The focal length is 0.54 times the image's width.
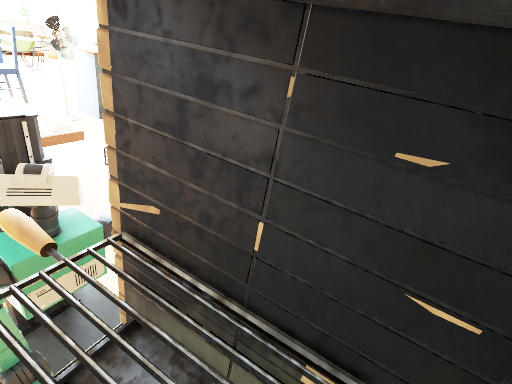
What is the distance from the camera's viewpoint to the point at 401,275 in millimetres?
227

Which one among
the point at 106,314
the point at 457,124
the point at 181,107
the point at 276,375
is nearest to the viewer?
the point at 457,124

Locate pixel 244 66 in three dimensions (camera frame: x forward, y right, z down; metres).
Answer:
(0.237, -0.010, -0.104)

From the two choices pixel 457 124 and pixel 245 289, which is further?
pixel 245 289

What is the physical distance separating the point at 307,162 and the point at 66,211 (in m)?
0.98

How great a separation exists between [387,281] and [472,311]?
58 mm

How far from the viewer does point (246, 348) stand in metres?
0.36

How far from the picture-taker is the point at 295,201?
0.835 ft

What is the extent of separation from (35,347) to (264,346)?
1.11 m

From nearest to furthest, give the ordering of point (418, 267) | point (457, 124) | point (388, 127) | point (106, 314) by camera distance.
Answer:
point (457, 124), point (388, 127), point (418, 267), point (106, 314)

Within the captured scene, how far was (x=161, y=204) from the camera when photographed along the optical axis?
0.35 metres

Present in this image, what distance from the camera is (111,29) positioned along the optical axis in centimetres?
30.2

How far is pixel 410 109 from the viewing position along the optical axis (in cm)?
18.7

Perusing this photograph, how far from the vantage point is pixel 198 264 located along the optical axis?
35.5cm

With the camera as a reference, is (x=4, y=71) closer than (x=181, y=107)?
No

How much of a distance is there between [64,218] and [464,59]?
106.3 cm

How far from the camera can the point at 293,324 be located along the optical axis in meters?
0.30

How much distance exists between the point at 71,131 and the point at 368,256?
160.9 cm

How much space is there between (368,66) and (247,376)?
38.9cm

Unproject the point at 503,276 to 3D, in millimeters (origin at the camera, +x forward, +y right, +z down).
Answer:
(191, 166, 57)

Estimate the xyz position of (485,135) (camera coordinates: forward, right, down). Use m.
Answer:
(0.172, 0.138, -0.034)

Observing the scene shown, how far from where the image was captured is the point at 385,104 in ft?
0.64

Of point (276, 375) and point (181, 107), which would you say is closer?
point (181, 107)
